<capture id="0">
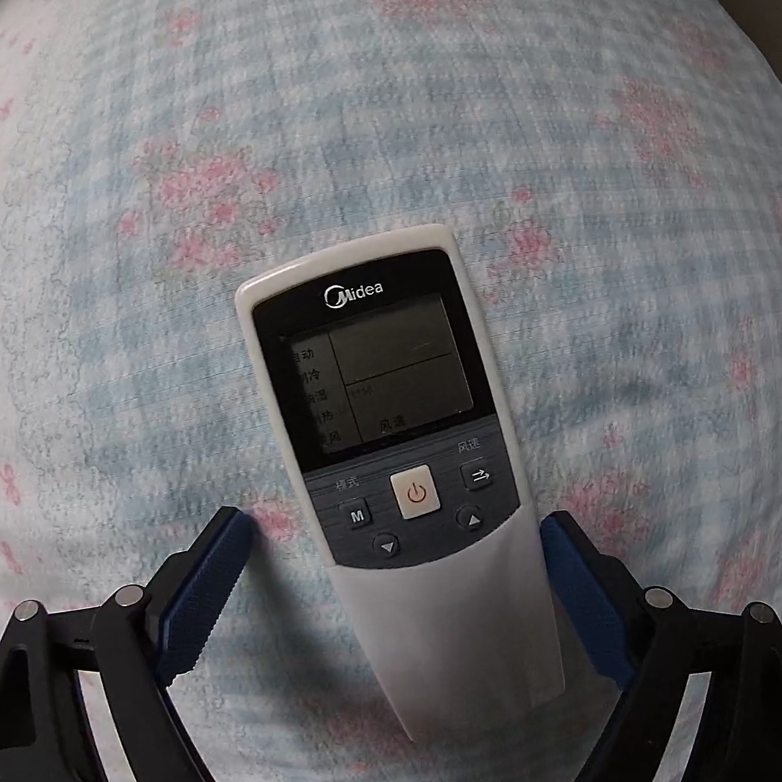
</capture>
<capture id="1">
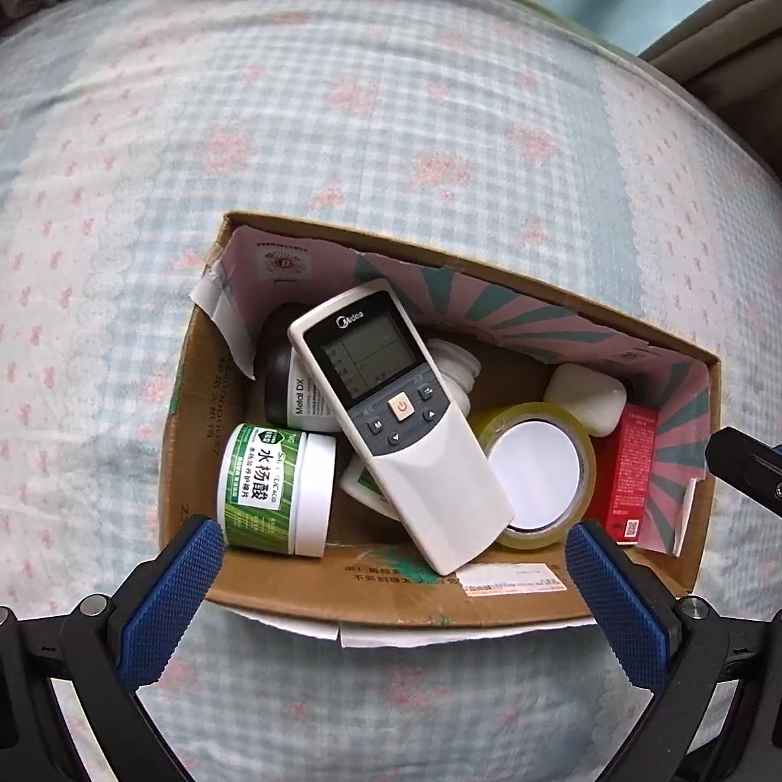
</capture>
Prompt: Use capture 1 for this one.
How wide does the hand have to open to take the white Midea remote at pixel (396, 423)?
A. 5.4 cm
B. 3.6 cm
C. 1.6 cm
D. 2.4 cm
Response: A. 5.4 cm

